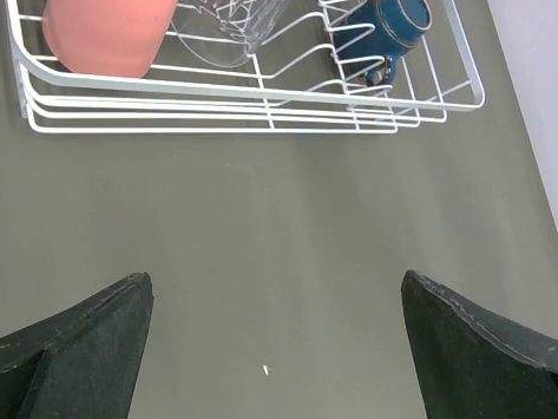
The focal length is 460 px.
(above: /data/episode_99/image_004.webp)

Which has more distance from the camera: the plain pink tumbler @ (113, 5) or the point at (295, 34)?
The point at (295, 34)
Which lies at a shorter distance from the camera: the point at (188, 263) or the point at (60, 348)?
The point at (60, 348)
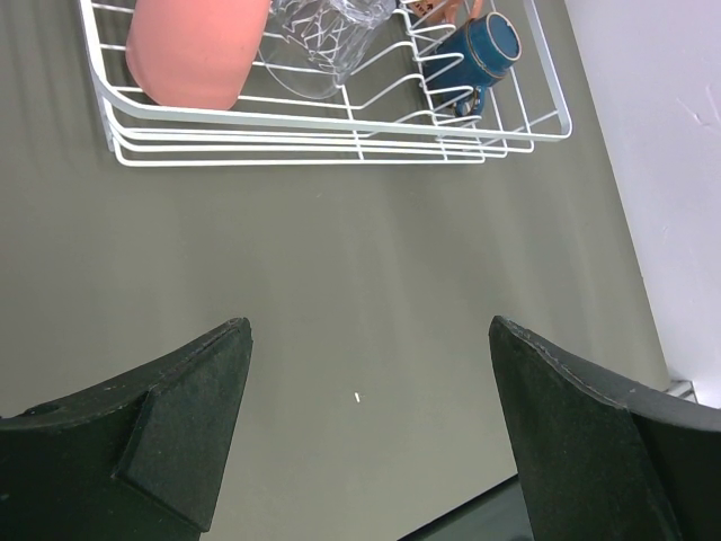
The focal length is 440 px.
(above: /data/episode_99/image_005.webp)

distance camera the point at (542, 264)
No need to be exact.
Approximately 54 centimetres
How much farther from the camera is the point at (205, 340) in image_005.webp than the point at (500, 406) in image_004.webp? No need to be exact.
4 centimetres
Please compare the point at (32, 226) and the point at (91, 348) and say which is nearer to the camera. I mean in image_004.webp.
The point at (91, 348)
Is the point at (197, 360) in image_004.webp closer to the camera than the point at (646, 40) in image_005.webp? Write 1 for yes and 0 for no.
1
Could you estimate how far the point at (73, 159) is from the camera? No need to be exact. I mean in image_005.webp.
Approximately 28 centimetres
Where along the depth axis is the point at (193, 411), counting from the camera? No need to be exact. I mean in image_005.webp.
Approximately 10 centimetres
